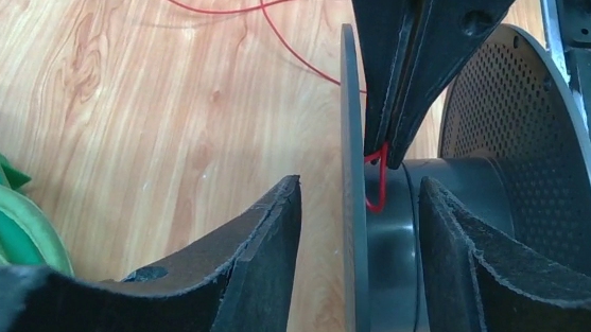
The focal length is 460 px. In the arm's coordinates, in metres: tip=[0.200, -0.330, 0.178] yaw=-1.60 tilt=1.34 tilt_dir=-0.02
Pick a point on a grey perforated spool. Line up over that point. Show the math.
Grey perforated spool: at (513, 123)
Where the gripper would land: (361, 270)
Offset right in the image ≈ 0.060 m
Offset up in the image ≈ 0.033 m
Image right, in the arm's axes = (cos(yaw), sin(yaw)) = (cos(-1.60), sin(-1.60)) = (-0.029, -1.000)
Image up, in the arm's axes = (-sin(yaw), cos(yaw)) = (1.000, -0.029)
Move = offset right · image right + offset up · image up = 0.060 · (-0.029, -1.000) + 0.033 · (1.000, -0.029) = (0.031, -0.061) m
Goal = tip + move = (0.200, -0.330) + (0.031, -0.061) = (0.231, -0.391) m
Distance to move = √(0.031² + (-0.061)²) = 0.068 m
Already lined up (within 0.02 m)? 0.068 ≥ 0.02, so no
